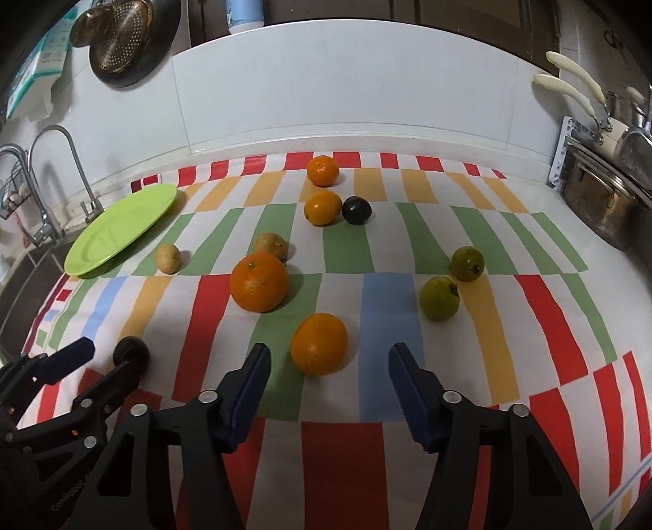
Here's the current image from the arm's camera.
Of the dark fruit seen at x=356, y=210 and the green plate seen at x=127, y=219, the camera is farther from the green plate.
The real-world width of the dark fruit seen at x=356, y=210 is close to 28 millimeters.
